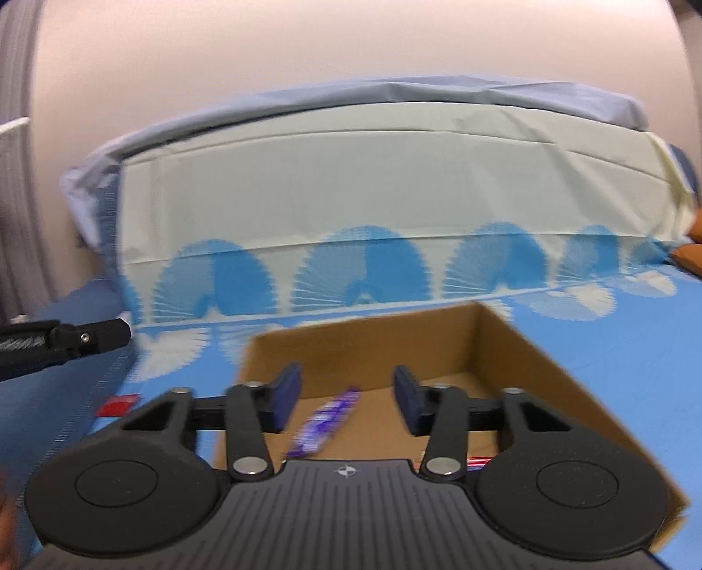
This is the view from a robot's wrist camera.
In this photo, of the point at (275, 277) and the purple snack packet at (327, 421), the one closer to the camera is the purple snack packet at (327, 421).
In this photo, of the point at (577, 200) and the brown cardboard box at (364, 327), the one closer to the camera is the brown cardboard box at (364, 327).
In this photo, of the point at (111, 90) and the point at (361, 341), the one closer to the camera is the point at (361, 341).
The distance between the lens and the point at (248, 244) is 60.2 cm.
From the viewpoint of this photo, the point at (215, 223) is 59.1 cm away.
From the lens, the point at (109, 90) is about 59.3 cm away.
